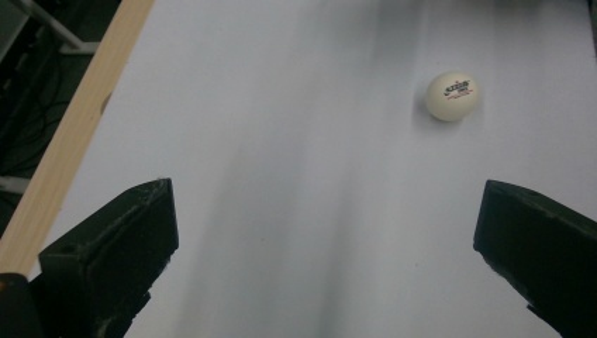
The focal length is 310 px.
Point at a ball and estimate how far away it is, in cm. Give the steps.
Pixel: (452, 96)
Edge pixels: (451, 73), (451, 121)
Size in the image = 121 - 73 = 48 px
Physical size ~ 3.7 cm
Depth = focal length * physical size / size in the image = 310 * 3.7 / 48 = 23.9 cm
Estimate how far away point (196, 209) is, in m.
0.291
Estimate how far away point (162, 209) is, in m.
0.076
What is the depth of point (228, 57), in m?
0.355
